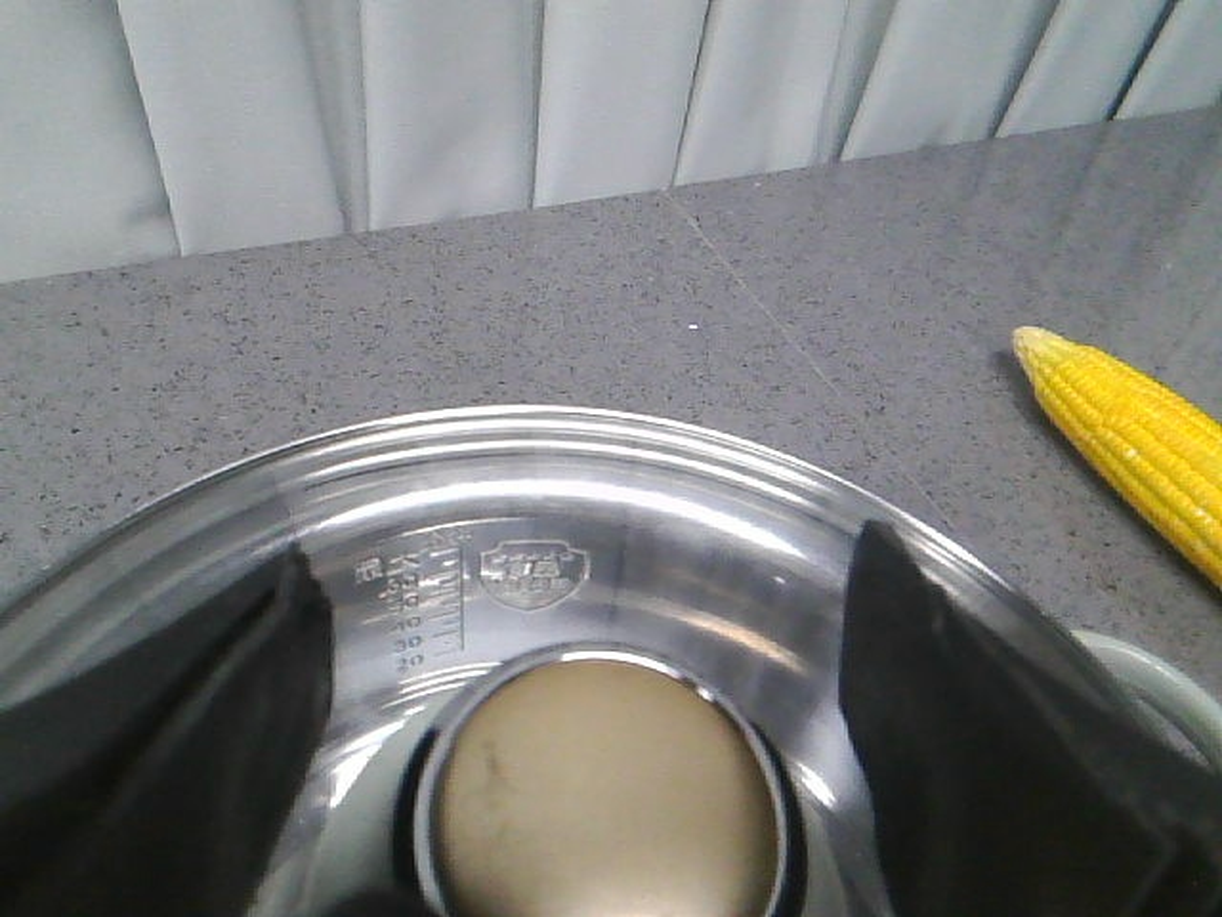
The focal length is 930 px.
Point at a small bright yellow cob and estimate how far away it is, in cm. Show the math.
Pixel: (1156, 447)
Opposite edges: (1102, 474), (1179, 397)
Apparent size = √((1179 - 1102)² + (474 - 397)²) = 109 px
True size ≈ 4.5 cm
Distance = focal length · true size / apparent size = 930 · 4.5 / 109 = 38.4 cm
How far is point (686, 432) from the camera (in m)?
0.230
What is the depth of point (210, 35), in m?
0.403
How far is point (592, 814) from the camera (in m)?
0.104
